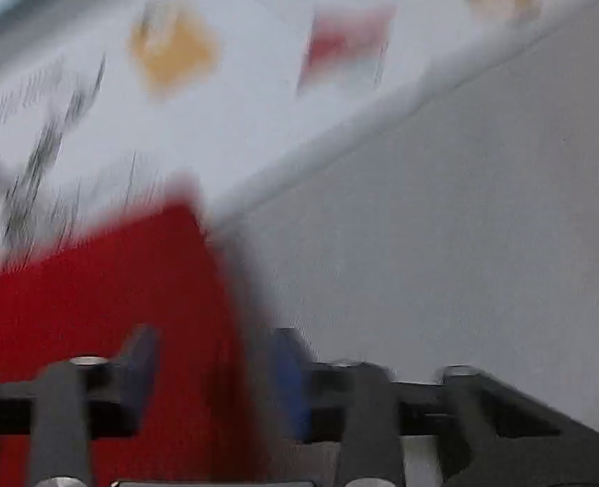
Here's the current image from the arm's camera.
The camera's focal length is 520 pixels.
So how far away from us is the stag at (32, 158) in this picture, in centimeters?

35.8 centimeters.

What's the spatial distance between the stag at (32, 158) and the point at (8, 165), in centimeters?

2.8 centimeters.

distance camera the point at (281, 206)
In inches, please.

10.9 inches.

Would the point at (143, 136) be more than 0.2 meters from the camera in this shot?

Yes.

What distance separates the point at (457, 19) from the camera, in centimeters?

32.0 centimeters.

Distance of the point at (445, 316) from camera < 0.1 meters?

No.

